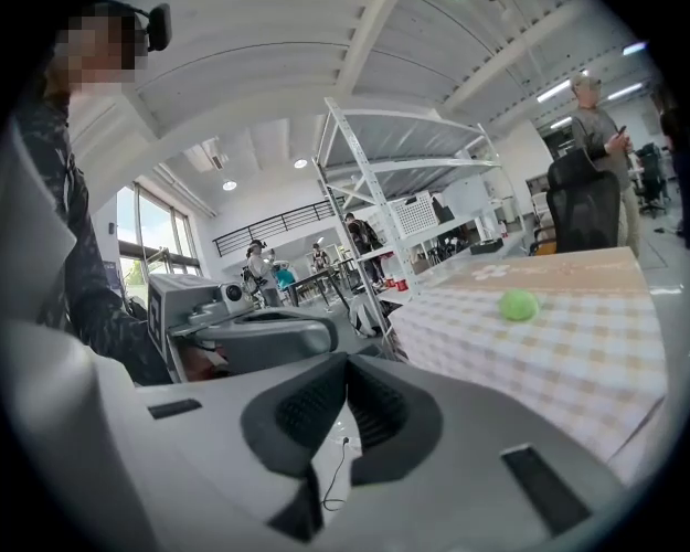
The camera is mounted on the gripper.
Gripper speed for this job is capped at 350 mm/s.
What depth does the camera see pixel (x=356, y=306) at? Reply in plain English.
Pixel (x=356, y=306) lies at roughly 146 centimeters from the camera.
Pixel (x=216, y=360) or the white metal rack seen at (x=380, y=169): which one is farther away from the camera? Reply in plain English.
Checking pixel (x=216, y=360) against the white metal rack seen at (x=380, y=169), the farther from the camera turns out to be the white metal rack seen at (x=380, y=169).
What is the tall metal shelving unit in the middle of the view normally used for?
Storing things
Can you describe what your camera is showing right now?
A gripper is beside a table with a checked cloth and a round green object, in a bright, high-ceilinged workspace with shelving and several people.
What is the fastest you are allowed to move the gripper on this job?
The gripper may move at no more than 350 mm/s.
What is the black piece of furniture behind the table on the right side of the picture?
An office chair
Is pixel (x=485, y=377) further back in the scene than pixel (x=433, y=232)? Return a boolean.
False
